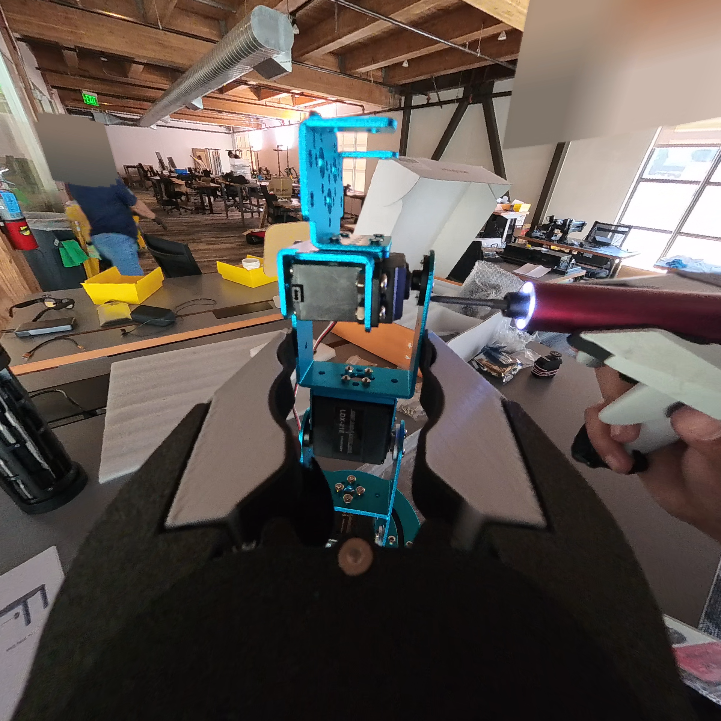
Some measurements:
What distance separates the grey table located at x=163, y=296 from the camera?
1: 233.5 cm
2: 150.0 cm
2
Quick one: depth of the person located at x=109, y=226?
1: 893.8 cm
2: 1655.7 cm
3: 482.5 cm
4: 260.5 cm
4
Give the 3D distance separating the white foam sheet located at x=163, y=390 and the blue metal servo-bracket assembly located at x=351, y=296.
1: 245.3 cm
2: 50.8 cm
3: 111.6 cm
2
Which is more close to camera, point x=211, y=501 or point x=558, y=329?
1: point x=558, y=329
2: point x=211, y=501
2
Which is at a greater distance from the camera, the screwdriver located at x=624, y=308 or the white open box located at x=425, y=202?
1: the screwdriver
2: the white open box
2
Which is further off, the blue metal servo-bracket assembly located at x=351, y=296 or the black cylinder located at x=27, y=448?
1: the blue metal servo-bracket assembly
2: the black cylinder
2
